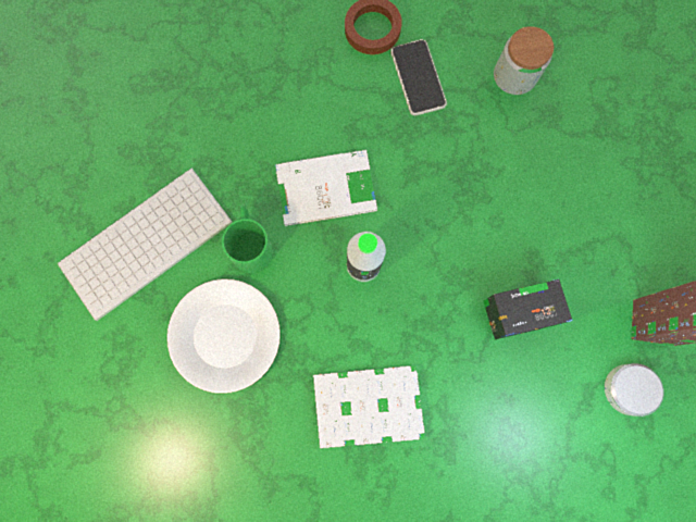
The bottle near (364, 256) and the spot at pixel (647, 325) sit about 48.5 centimetres from each other.
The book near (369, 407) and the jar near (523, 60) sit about 65.5 centimetres from each other.
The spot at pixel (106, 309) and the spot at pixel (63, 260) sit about 12.4 centimetres from each other.
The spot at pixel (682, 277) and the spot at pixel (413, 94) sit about 58.1 centimetres from each other.
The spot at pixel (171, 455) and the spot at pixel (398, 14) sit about 91.5 centimetres from each other.
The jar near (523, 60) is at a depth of 108.4 centimetres.
